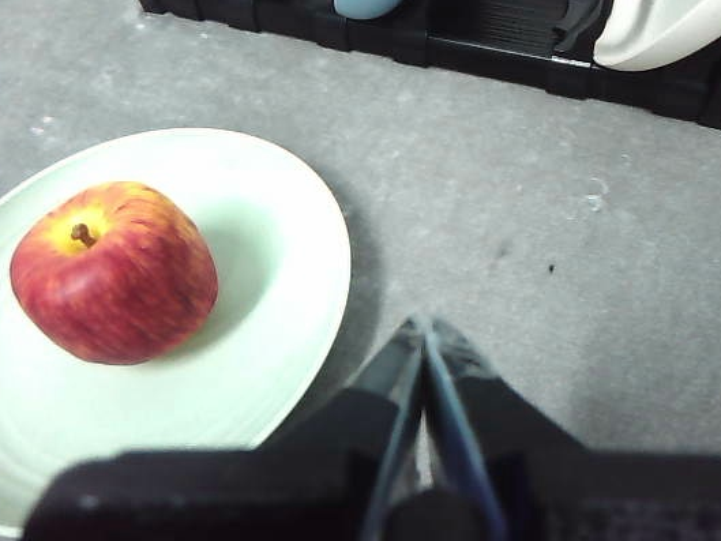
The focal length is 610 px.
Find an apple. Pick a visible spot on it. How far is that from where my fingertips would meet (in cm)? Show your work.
Where the fingertips would meet: at (424, 330), depth: about 13.4 cm
Apple: at (112, 273), depth: about 22.8 cm
Forward = object depth - fingertip depth = 22.8 - 13.4 = 9.4 cm
Right of the fingertips: about -11.5 cm
Down from the fingertips: about -0.3 cm
Distance = sqrt(forward^2 + right^2 + down^2) = sqrt(9.4^2 + (-11.5)^2 + (-0.3)^2) = 14.9 cm
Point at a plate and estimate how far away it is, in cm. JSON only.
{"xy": [271, 297], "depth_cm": 28.9}
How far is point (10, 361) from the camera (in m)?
0.277
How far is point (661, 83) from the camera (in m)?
0.330
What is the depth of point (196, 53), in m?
0.408
